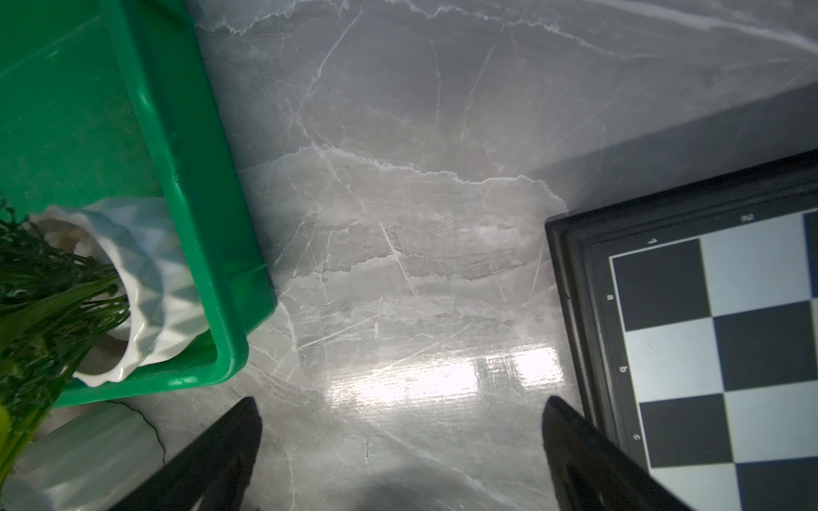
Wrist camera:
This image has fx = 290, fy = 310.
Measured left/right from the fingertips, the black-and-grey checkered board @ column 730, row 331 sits 14.8 cm to the right.
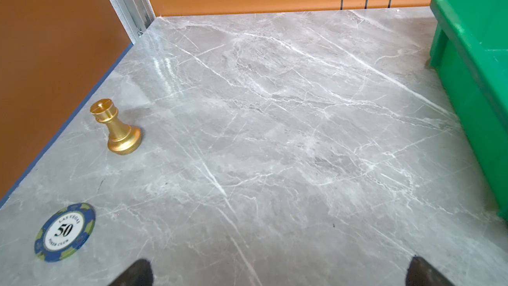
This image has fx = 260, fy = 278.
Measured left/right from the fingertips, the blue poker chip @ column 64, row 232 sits 16.0 cm to the left.
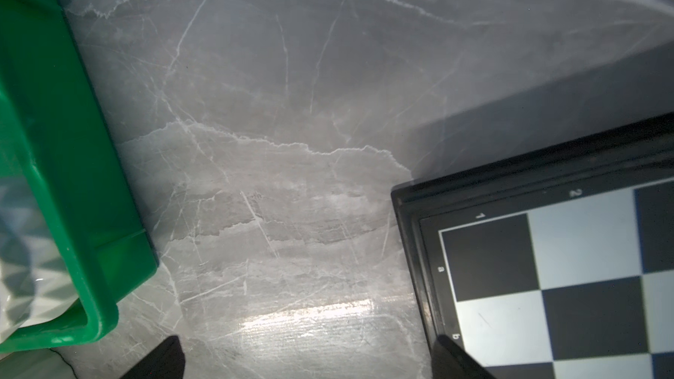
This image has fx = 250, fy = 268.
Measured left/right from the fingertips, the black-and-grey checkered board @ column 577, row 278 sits 11.8 cm to the right.
